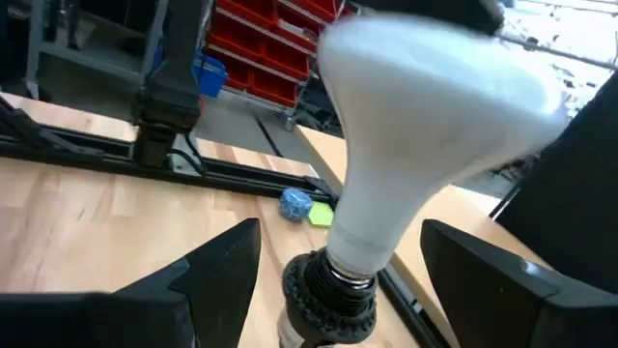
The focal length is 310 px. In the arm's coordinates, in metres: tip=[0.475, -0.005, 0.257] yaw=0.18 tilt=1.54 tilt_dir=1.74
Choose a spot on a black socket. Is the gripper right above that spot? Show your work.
Black socket: at (323, 289)
Spot straight below the gripper: (341, 228)
Offset right in the image ≈ 0.010 m, after correcting for the viewing angle (in raw pixels, the point is left of the landing spot)
Offset up in the image ≈ 0.011 m, after correcting for the viewing angle (in raw pixels, the point is below the landing spot)
Image right, in the arm's axes = (cos(yaw), sin(yaw)) = (cos(0.18), sin(0.18)) = (0.984, 0.179)
Image up, in the arm's axes = (-sin(yaw), cos(yaw)) = (-0.179, 0.984)
Move = offset right · image right + offset up · image up = 0.010 · (0.984, 0.179) + 0.011 · (-0.179, 0.984) = (0.008, 0.013) m
Goal = tip + move = (0.475, -0.005) + (0.008, 0.013) = (0.483, 0.008) m
Distance to move = √(0.008² + 0.013²) = 0.015 m
Lined up (within 0.02 m)? 0.015 < 0.02, so yes
